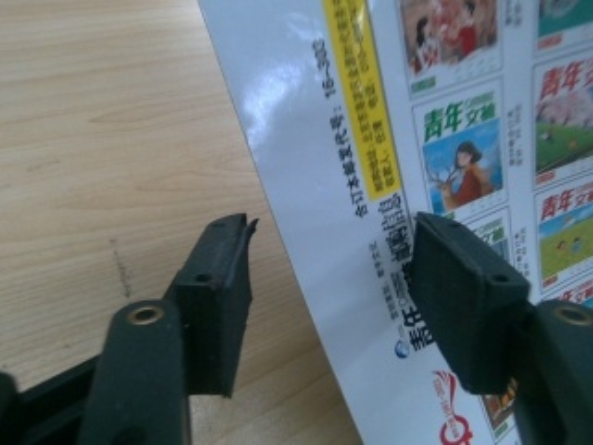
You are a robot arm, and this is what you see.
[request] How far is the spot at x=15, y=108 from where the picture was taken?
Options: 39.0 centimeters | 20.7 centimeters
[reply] 20.7 centimeters
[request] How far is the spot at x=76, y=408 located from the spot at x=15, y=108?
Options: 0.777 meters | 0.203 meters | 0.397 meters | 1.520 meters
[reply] 0.203 meters
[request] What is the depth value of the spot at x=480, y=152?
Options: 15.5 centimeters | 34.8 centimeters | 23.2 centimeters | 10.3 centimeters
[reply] 10.3 centimeters
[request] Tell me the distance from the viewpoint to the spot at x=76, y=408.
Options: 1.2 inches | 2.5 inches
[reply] 2.5 inches
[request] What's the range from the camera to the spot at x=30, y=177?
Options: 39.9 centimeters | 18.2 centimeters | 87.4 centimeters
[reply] 18.2 centimeters
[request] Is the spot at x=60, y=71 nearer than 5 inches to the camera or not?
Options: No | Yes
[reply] No
